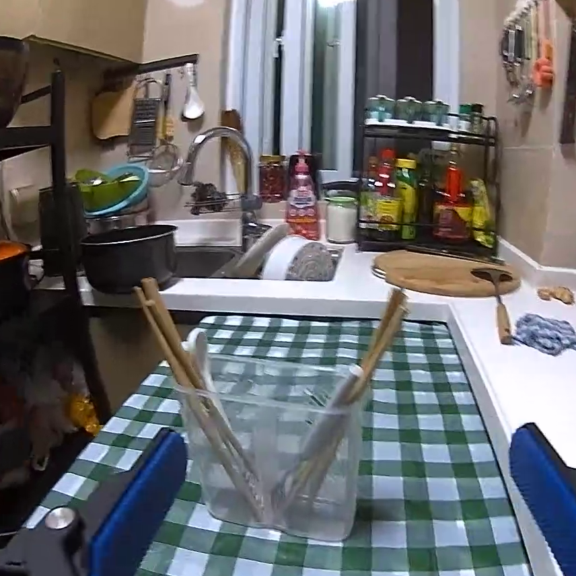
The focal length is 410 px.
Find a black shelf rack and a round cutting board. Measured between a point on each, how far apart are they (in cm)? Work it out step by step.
Black shelf rack: pixel (378, 135), depth ≈ 110.8 cm
Round cutting board: pixel (438, 275), depth ≈ 87.8 cm
Difference in the image plane ≈ 44.8 cm
Depth difference = 110.8 - 87.8 = 23.0 cm
Distance = √(difference in the image plane² + depth difference²) = √(44.8² + 23.0²) = 50.4 cm
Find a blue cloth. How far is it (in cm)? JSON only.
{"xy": [550, 336], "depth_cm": 57.8}
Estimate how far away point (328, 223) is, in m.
1.238
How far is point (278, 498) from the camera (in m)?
0.325
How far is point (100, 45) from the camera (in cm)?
87.2
